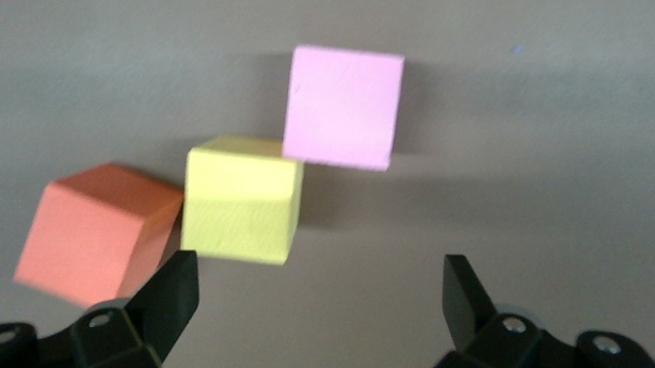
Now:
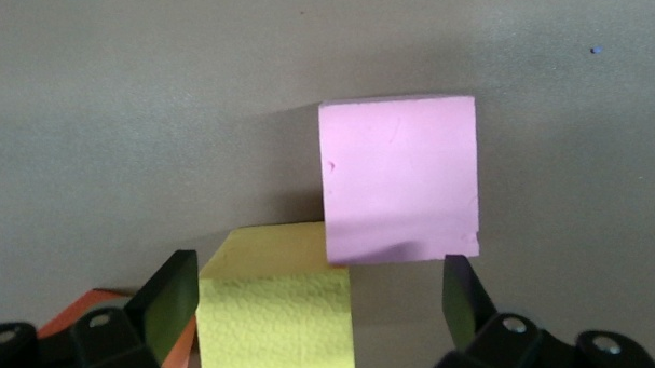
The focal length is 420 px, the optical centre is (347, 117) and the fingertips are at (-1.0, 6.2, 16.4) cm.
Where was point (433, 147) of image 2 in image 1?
[368, 88]
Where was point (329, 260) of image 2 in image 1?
[284, 154]
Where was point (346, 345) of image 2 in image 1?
[288, 215]
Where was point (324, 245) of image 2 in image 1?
[282, 144]
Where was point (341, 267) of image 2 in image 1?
[292, 158]
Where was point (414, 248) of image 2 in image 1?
[343, 155]
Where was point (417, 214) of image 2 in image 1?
[349, 131]
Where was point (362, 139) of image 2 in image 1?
[320, 75]
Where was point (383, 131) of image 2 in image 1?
[336, 72]
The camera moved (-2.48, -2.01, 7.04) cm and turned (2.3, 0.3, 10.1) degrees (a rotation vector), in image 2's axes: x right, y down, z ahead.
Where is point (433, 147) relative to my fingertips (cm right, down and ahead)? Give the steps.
Match in image 1: (368, 88)
Lens distortion: small
Corrected for the turn = (368, 88) rotated by (-2.3, -0.3, -10.1) degrees = (362, 102)
Disparity in x = 362 − 433 = -71 px
Pixels from centre = 362 − 347 = 15 px
Depth = (focal length × move right − pixels from centre × move ahead) ÷ disparity = (420 × (-2.48) − 15 × 7.04) ÷ (-71) = (-1041.6 − 105.6) ÷ (-71) = -1147.2 ÷ (-71) = 16.2 cm
Right of the camera = (x − centre x) × depth ÷ focal length = (433 − 347) × 16.2 ÷ 420 = 3.3 cm
Down from the camera = (y − centre y) × depth ÷ focal length = (147 − 117) × 16.2 ÷ 420 = 1.2 cm
From the fingertips = (right, down, depth) − fingertips = (3.3, 1.2, 16.2) − (-1.0, 6.2, 16.4) = (4.3, -5.0, -0.2) cm
If I closed now, would that point be between the fingertips? no
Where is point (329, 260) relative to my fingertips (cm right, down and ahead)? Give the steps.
Match in image 1: (284, 154)
Lens distortion: small
Corrected for the turn = (284, 154) rotated by (-2.3, -0.3, -10.1) degrees = (290, 182)
Disparity in y = 182 − 260 = -78 px
Pixels from centre = 182 − 117 = 65 px
Depth = (focal length × move down − pixels from centre × move ahead) ÷ disparity = (420 × (-2.01) − 65 × 7.04) ÷ (-78) = (-844.2 − 457.6) ÷ (-78) = -1301.8 ÷ (-78) = 16.7 cm
Right of the camera = (x − centre x) × depth ÷ focal length = (329 − 347) × 16.7 ÷ 420 = -0.7 cm
Down from the camera = (y − centre y) × depth ÷ focal length = (260 − 117) × 16.7 ÷ 420 = 5.7 cm
From the fingertips = (right, down, depth) − fingertips = (-0.7, 5.7, 16.7) − (-1.0, 6.2, 16.4) = (0.3, -0.5, 0.3) cm
If I closed now, would that point be between the fingertips? yes
